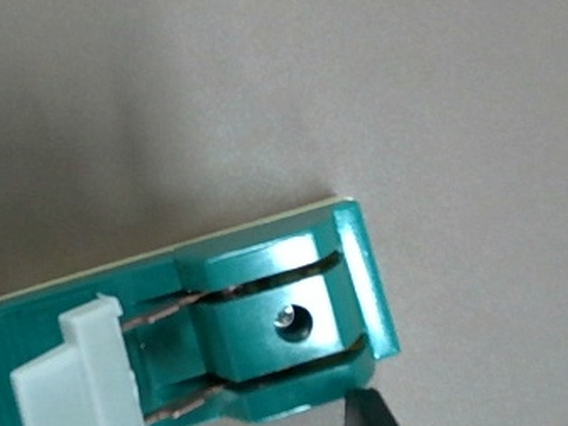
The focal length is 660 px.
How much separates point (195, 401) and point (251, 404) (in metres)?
0.01

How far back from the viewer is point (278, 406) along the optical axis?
6.14 inches

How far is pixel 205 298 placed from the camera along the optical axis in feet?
0.52

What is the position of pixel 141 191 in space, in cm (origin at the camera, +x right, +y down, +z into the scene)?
(-4.3, -0.6, 19.2)

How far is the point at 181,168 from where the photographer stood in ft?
0.64

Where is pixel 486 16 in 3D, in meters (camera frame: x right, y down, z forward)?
(0.062, -0.062, 0.210)

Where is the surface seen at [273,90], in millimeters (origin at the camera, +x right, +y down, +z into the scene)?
(-4, -37, 198)

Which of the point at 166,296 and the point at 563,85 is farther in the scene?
the point at 563,85

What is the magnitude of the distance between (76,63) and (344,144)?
0.277 ft

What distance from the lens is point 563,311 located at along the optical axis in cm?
21.9

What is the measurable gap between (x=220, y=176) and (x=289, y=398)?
70 mm

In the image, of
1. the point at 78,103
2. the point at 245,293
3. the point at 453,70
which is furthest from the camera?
the point at 453,70

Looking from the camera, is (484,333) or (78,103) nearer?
(78,103)

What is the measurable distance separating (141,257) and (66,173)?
0.03 meters

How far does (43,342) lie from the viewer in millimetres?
160

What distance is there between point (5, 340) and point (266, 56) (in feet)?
0.36

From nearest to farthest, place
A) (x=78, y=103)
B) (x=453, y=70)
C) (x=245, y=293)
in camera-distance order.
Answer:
(x=245, y=293) < (x=78, y=103) < (x=453, y=70)

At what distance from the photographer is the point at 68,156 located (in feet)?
0.61

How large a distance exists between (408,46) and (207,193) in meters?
0.08

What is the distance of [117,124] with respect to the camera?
19.0 centimetres

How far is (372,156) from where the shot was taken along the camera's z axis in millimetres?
205

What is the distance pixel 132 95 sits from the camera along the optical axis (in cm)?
19.0

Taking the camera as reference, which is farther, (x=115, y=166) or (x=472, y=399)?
(x=472, y=399)
